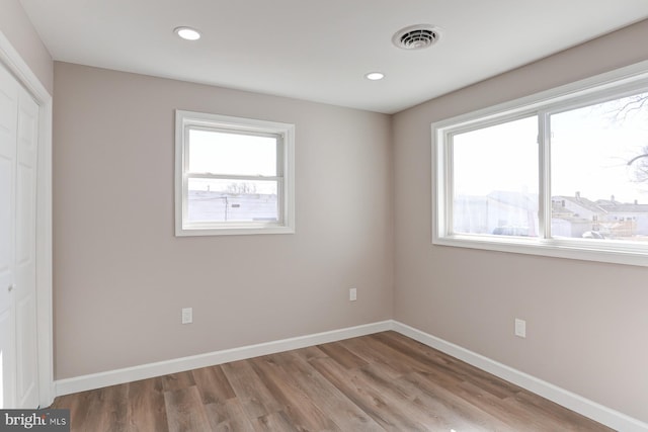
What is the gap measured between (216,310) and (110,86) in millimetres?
1971

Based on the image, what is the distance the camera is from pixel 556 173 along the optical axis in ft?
8.53

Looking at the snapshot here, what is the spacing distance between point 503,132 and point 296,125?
184cm

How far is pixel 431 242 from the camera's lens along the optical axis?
11.6 ft

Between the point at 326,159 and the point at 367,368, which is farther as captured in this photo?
the point at 326,159

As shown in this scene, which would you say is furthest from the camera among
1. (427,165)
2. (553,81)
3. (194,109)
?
(427,165)

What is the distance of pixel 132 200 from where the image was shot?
9.27 feet

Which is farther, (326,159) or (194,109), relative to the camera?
(326,159)

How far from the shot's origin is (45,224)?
7.88 ft

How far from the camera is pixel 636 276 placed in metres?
2.11

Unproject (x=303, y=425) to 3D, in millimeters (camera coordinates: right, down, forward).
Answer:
(-129, 1301, 2244)

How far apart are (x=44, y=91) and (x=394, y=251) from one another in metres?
3.34

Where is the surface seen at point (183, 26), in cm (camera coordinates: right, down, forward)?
(-83, -112, 214)

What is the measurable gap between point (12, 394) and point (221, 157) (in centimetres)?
213

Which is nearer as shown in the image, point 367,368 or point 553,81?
point 553,81

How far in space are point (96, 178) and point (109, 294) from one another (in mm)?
889

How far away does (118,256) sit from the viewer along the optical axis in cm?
279

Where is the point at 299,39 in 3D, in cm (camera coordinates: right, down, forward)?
(-16, -112, 230)

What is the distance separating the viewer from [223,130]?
10.7ft

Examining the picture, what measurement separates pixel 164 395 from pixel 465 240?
8.82ft

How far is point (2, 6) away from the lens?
1642 mm

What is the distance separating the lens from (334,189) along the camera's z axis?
3.73 meters

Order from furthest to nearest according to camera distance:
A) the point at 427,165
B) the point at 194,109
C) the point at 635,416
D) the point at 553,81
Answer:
the point at 427,165
the point at 194,109
the point at 553,81
the point at 635,416
